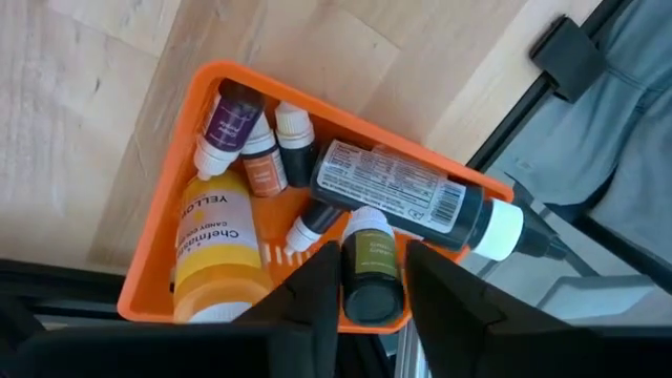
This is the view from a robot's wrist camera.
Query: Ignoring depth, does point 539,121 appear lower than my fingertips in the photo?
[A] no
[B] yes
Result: A
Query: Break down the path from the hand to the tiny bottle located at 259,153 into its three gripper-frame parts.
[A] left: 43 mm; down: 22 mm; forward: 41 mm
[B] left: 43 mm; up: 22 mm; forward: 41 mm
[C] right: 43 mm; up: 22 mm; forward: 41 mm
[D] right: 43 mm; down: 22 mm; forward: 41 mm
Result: B
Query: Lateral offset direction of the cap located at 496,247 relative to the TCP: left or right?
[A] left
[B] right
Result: B
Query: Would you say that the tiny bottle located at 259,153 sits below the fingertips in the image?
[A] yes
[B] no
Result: B
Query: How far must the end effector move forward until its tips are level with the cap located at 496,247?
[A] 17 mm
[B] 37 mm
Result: B
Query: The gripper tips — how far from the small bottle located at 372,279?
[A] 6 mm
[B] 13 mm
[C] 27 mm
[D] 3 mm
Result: C
